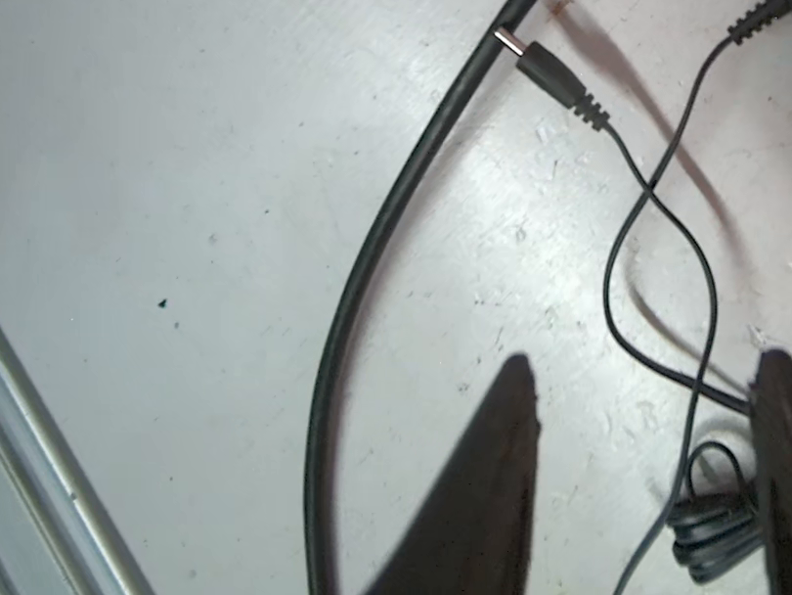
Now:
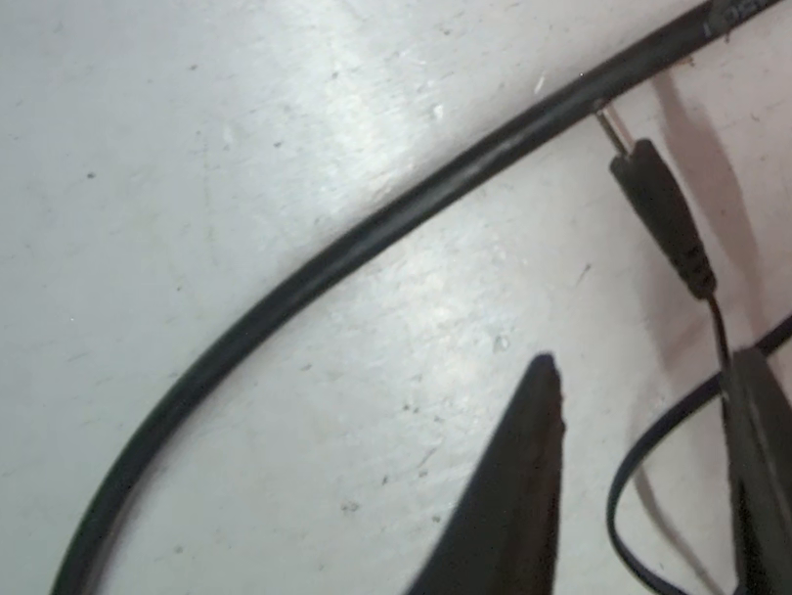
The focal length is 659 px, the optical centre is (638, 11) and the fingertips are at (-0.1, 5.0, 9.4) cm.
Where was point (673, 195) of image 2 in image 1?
[563, 70]
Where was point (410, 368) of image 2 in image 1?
[470, 274]
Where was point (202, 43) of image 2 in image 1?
[302, 107]
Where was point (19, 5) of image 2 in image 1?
[210, 124]
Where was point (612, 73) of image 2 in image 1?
[504, 16]
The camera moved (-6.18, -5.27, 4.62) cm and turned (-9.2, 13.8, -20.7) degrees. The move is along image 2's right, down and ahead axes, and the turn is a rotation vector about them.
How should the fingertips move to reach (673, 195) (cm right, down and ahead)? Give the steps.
In image 1: (563, 70)
Lens distortion: small
With the camera's turn undone = (563, 70) rotated by (9.2, -13.8, 20.7) degrees = (399, -96)
Shift in y = -96 - 195 = -291 px
Pixels from centre = -96 - 11 = -107 px
Depth = (focal length × move down - pixels from centre × move ahead) / shift = (659 × (-5.27) - (-107) × 4.62) / (-291) = (-3472.93 - (-494.34)) / (-291) = -2978.59 / (-291) = 10.2 cm
Right of the camera ≈ 0.5 cm
Down from the camera ≈ 2.7 cm
From the fingertips = (right, down, depth) - fingertips = (0.5, 2.7, 10.2) - (-0.1, 5.0, 9.4) = (0.6, -2.3, 0.8) cm
Would closing now pinch that exact spot? no
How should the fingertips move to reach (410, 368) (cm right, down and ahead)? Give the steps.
In image 1: (470, 274)
Lens distortion: small
With the camera's turn undone = (470, 274) rotated by (9.2, -13.8, 20.7) degrees = (229, 72)
Shift in y = 72 - 368 = -296 px
Pixels from centre = 72 - 11 = 61 px
Depth = (focal length × move down - pixels from centre × move ahead) / shift = (659 × (-5.27) - 61 × 4.62) / (-296) = (-3472.93 - 281.82) / (-296) = -3754.75 / (-296) = 12.7 cm
Right of the camera ≈ -4.4 cm
Down from the camera ≈ 6.4 cm
From the fingertips = (right, down, depth) - fingertips = (-4.4, 6.4, 12.7) - (-0.1, 5.0, 9.4) = (-4.3, 1.4, 3.3) cm
Would closing now pinch that exact spot? no
